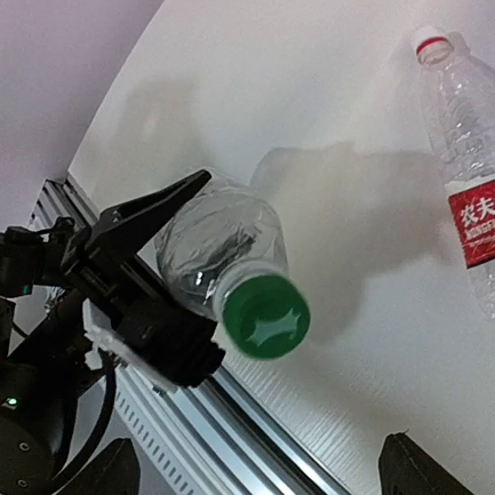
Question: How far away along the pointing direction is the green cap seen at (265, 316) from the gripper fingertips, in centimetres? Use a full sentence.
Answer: The gripper's remaining advance to be level with the green cap seen at (265, 316) is 5.1 centimetres.

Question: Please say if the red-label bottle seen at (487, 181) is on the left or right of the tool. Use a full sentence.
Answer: The side of the gripper that the red-label bottle seen at (487, 181) is on is the right.

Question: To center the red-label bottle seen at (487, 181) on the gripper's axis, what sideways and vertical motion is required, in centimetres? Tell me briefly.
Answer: It's 14.5 centimetres to the right and 4.3 centimetres up.

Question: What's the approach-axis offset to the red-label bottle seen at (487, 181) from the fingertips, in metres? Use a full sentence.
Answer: To be level with the red-label bottle seen at (487, 181), the gripper must still advance 0.148 metres.

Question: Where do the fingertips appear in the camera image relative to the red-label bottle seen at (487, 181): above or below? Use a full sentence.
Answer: In the camera image, the fingertips are below the red-label bottle seen at (487, 181).

